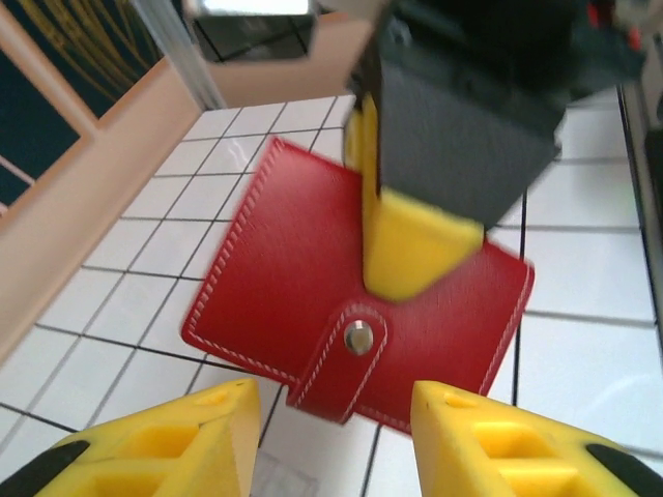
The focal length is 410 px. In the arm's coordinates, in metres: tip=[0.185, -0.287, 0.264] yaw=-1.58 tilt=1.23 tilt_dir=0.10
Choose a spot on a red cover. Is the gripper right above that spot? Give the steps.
Red cover: at (282, 294)
Spot straight below the gripper: below the image
Offset right in the image ≈ -0.020 m
Offset up in the image ≈ 0.041 m
Image right, in the arm's axes = (cos(yaw), sin(yaw)) = (cos(-1.58), sin(-1.58)) = (-0.009, -1.000)
Image up, in the arm's axes = (-sin(yaw), cos(yaw)) = (1.000, -0.009)
Move = offset right × image right + offset up × image up = -0.020 × (-0.009, -1.000) + 0.041 × (1.000, -0.009) = (0.041, 0.020) m
Target = tip + move = (0.185, -0.287) + (0.041, 0.020) = (0.226, -0.267) m
Length of the move = √(0.041² + 0.020²) = 0.046 m
Lined up (within 0.02 m)? 0.046 ≥ 0.02, so no
